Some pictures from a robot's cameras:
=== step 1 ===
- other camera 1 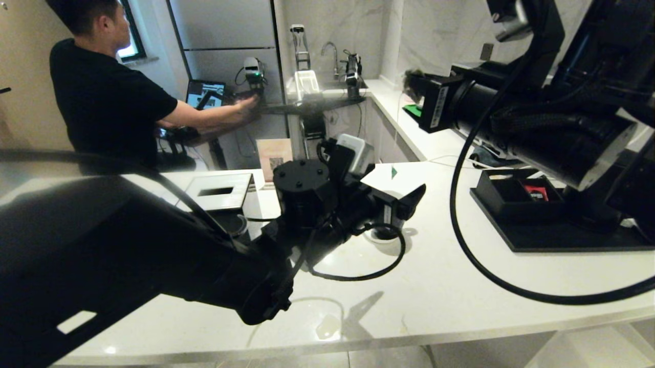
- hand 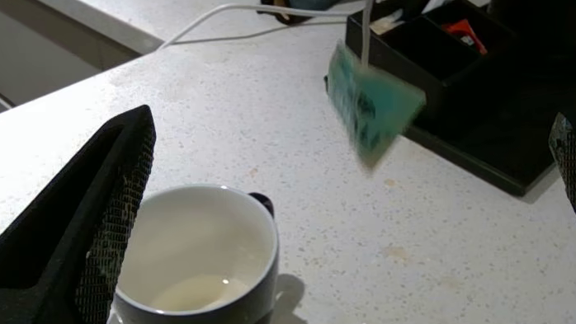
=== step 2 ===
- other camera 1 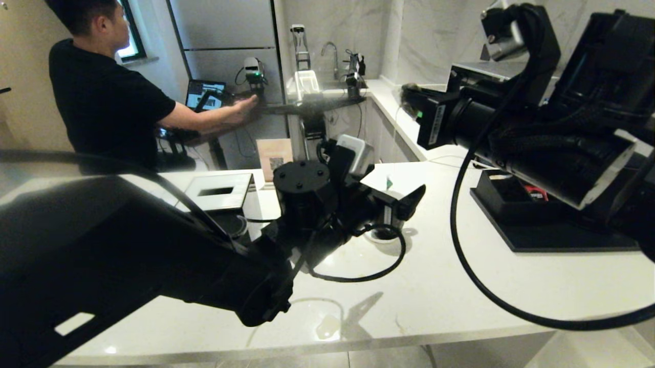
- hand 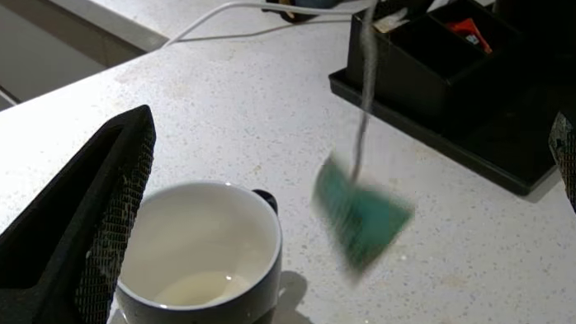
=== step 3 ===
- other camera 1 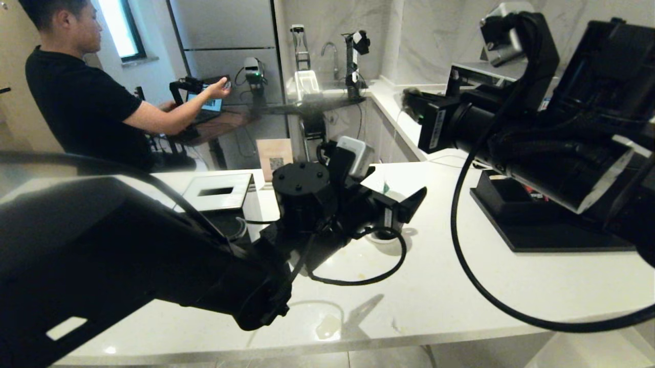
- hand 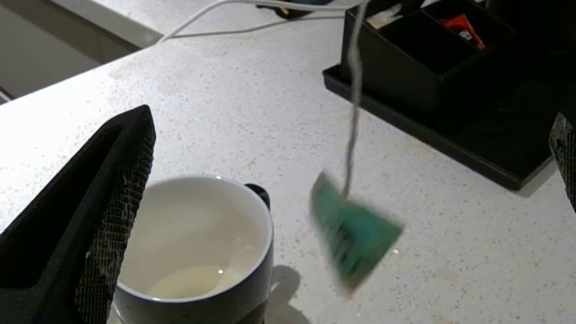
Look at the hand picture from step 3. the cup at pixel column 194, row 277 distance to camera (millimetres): 302
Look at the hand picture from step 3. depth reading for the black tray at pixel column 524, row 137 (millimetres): 491
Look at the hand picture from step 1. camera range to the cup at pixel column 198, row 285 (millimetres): 298
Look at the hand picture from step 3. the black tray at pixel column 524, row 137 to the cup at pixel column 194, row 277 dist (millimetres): 348
